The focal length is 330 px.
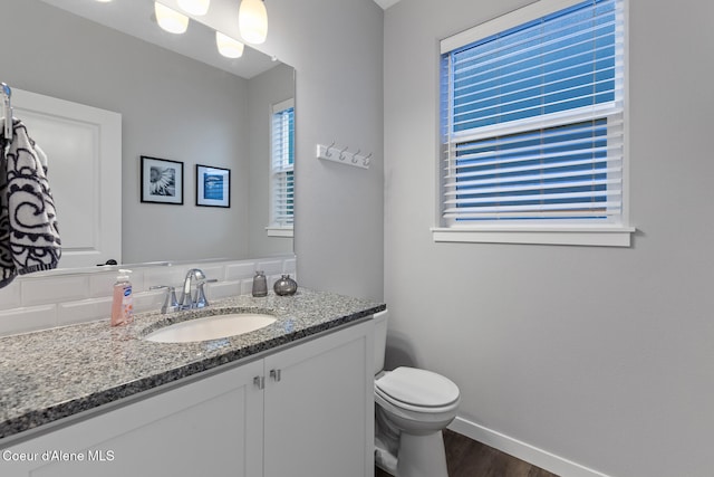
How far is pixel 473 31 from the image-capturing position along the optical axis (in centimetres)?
187

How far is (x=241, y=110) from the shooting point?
4.99 ft

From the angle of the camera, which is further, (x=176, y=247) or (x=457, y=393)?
(x=457, y=393)

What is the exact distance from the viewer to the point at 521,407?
1.75 m

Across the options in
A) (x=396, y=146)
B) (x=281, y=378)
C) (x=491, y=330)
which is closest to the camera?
(x=281, y=378)

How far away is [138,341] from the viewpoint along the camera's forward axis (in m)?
0.91

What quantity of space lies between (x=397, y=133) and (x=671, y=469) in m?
2.11

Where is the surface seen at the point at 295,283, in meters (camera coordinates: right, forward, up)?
(-0.29, 1.54, -0.21)

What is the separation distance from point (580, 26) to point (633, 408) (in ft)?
5.80

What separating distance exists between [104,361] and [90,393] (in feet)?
0.56

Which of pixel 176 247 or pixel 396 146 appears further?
pixel 396 146

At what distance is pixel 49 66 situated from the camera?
39.6 inches

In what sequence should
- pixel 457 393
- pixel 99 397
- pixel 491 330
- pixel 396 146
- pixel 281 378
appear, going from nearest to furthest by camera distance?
pixel 99 397 → pixel 281 378 → pixel 457 393 → pixel 491 330 → pixel 396 146

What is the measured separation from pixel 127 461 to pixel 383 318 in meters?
1.34

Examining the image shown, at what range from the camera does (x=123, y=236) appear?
1155mm

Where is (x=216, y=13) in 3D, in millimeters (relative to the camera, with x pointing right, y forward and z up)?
(-587, 1397, 939)

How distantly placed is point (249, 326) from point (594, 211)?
162cm

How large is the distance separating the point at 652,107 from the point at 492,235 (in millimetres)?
838

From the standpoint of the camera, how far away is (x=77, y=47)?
106cm

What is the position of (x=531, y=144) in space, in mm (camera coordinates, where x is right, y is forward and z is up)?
(917, 1753, 492)

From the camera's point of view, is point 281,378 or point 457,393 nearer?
point 281,378

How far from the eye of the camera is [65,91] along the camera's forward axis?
1035mm

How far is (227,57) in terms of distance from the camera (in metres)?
1.45
